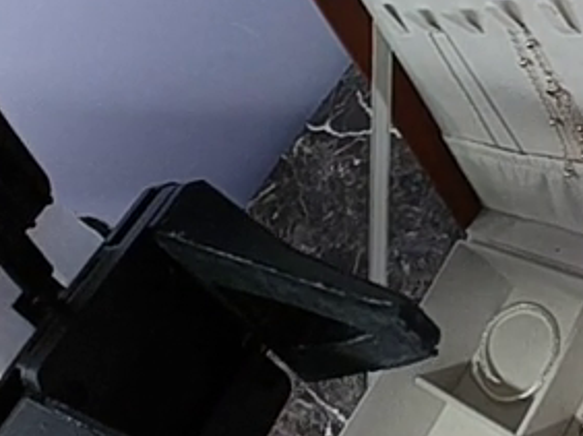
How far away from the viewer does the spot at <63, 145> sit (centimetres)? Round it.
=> Looks like 70 cm.
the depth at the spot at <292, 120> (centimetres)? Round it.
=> Estimated at 79 cm.
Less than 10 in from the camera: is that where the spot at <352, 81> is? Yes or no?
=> no
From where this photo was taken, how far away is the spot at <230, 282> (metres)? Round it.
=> It's roughly 0.17 m from the lens.
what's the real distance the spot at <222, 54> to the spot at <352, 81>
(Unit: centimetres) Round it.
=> Roughly 14 cm in a straight line.
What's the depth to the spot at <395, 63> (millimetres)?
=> Around 340 mm.
